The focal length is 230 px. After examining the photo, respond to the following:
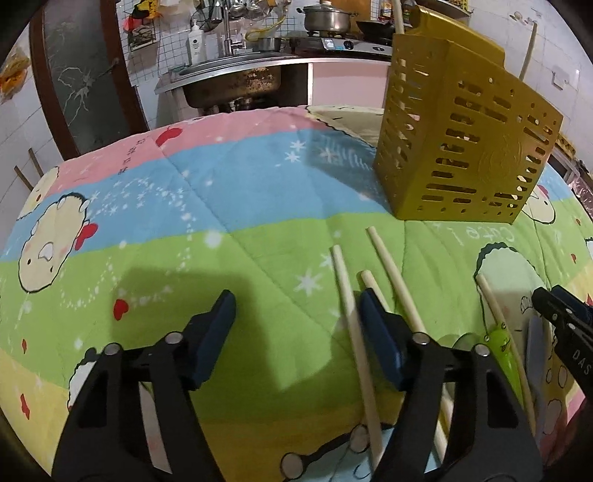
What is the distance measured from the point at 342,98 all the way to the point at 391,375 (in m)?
1.203

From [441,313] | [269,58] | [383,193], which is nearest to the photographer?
[441,313]

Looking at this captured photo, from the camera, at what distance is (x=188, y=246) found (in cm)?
13.8

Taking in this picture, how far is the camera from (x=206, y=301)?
11.7 cm

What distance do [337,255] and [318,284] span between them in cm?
2.2

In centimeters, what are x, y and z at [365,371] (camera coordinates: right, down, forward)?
(3.3, 6.5, 9.3)

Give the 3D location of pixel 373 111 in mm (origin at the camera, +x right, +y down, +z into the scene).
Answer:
(102, -167, 261)

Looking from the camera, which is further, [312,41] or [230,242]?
[312,41]

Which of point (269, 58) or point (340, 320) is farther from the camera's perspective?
point (269, 58)

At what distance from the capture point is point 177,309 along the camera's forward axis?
11.3 centimetres

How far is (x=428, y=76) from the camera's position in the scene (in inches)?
3.48

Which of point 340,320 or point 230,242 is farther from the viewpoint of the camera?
point 230,242

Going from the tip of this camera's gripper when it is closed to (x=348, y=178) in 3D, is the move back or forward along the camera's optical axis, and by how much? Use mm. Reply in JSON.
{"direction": "forward", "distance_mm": 48}

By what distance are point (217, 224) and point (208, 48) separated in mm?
1349

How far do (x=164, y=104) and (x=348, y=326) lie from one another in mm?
1469

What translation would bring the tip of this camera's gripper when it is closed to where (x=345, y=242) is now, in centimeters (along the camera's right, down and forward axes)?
(3.1, -3.1, 1.0)

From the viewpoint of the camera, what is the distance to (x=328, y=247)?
13.9cm

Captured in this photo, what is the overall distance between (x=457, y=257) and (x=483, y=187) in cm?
6.1

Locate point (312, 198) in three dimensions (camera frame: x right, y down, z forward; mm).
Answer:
(12, -28, 164)

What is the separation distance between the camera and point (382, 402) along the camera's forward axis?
0.273 feet

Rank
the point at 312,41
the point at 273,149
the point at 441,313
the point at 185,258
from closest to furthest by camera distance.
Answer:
the point at 441,313 < the point at 185,258 < the point at 273,149 < the point at 312,41

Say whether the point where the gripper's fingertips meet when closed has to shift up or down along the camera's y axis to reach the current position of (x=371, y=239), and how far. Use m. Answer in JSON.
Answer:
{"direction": "up", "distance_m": 0.033}

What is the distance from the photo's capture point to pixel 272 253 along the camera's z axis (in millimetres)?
136

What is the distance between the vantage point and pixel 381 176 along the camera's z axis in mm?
180

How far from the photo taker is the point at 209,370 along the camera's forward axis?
7.1 centimetres

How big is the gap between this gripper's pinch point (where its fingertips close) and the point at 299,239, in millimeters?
35

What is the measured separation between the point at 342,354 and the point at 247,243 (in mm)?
86
